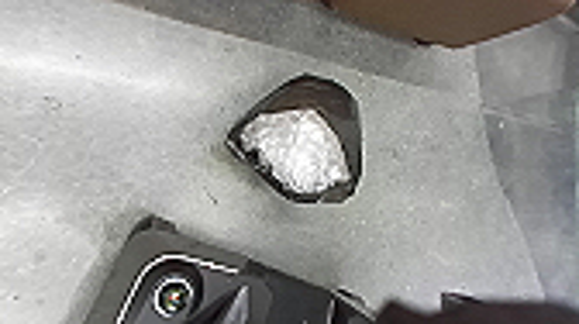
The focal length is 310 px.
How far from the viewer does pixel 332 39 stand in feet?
3.210

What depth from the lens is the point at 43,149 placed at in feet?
2.083

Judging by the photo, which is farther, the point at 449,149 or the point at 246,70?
the point at 449,149

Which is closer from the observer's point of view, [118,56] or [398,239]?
[118,56]

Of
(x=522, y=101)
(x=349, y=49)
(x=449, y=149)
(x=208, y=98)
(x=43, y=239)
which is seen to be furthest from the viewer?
(x=522, y=101)

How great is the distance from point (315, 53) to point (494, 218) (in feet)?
3.807

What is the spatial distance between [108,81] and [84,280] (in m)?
0.431

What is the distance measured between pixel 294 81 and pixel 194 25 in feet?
0.948

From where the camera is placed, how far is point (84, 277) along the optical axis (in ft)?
2.152

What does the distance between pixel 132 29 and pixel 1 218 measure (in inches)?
18.53

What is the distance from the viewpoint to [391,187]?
3.624 feet

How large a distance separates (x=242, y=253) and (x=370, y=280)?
484 millimetres

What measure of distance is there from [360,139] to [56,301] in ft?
2.346

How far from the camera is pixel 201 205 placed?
0.769m

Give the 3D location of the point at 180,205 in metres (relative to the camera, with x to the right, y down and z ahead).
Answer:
(-0.258, 0.103, 0.746)

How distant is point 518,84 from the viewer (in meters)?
1.574

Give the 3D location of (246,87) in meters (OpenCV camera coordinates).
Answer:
(-0.114, -0.198, 0.833)

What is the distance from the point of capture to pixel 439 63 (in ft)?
4.124

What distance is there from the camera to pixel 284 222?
88.5cm

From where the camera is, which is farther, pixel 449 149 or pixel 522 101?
pixel 522 101

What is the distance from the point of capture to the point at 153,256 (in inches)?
18.34

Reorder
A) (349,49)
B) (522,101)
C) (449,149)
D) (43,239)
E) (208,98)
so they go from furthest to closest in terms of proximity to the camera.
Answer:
1. (522,101)
2. (449,149)
3. (349,49)
4. (208,98)
5. (43,239)

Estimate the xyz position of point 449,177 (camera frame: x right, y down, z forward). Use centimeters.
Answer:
(65.3, 6.3, 127.3)
